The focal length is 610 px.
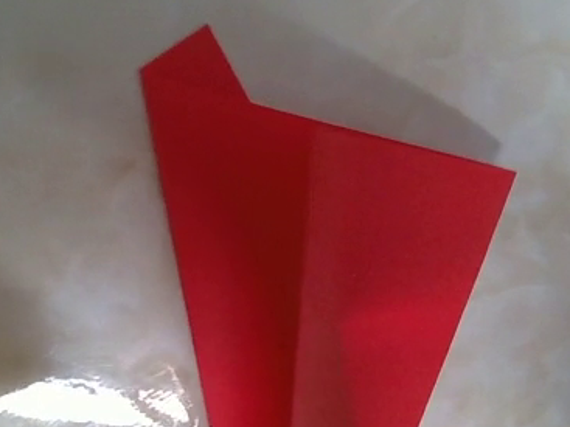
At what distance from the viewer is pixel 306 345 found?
4.96 inches

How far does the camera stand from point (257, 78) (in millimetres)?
108

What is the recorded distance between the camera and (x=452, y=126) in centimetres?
13.0

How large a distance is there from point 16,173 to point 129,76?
0.023m

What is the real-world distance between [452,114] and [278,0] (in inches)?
1.77

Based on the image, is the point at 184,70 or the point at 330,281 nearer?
the point at 184,70

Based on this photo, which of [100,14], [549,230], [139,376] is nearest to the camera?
[100,14]

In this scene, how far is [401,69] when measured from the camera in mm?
120

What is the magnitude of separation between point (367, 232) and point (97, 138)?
0.055m

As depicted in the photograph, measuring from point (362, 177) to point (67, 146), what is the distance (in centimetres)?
5.5

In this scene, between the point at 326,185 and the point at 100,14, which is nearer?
the point at 100,14

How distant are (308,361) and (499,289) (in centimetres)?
5.6

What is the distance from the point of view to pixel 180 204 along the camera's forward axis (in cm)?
10.7

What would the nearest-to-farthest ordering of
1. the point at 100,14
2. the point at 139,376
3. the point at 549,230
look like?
the point at 100,14 → the point at 139,376 → the point at 549,230

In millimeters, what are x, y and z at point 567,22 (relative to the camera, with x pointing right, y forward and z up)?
(60, 135, 40)

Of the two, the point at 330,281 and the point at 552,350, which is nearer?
the point at 330,281

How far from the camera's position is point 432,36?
0.121m

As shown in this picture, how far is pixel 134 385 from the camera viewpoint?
0.374 ft

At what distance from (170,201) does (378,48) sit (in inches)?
1.87

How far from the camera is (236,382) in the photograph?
122mm

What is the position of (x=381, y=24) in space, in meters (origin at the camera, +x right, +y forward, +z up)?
(0.017, 0.115, 0.034)

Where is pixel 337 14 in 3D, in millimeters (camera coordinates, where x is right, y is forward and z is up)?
(9, 111, 34)

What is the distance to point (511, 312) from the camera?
15.7cm
